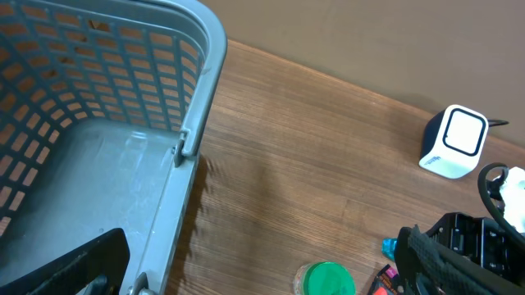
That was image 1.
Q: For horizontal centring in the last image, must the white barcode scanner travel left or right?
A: left
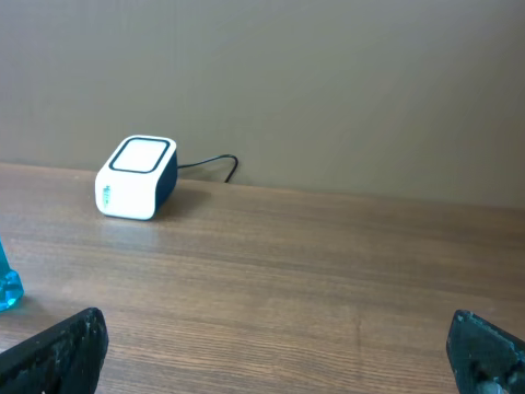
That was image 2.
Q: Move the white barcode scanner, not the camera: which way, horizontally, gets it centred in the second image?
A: right
